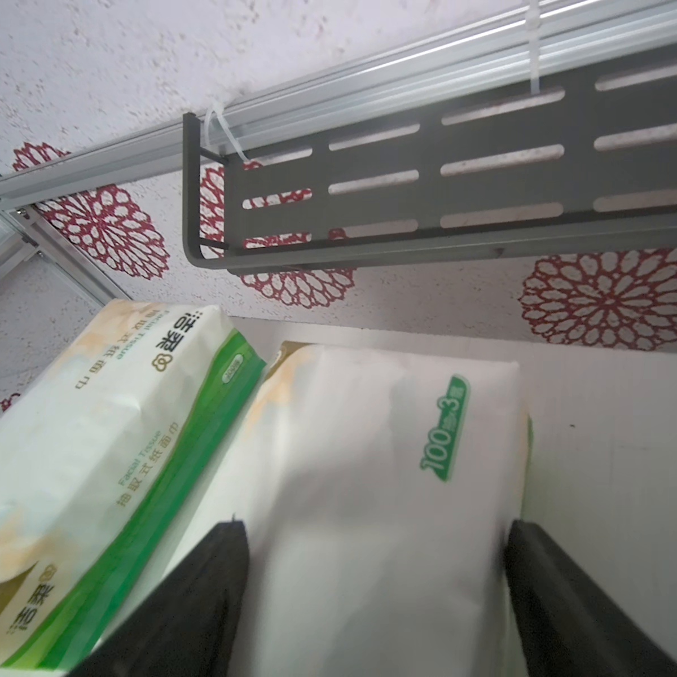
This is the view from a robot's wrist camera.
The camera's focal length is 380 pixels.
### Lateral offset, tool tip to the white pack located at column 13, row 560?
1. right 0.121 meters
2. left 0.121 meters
2

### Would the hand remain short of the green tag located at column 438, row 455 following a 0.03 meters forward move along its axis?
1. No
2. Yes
1

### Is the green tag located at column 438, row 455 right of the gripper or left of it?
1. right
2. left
1

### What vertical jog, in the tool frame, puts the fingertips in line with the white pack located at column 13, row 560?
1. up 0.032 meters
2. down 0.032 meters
2

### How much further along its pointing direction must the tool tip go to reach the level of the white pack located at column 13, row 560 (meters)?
0.017 meters

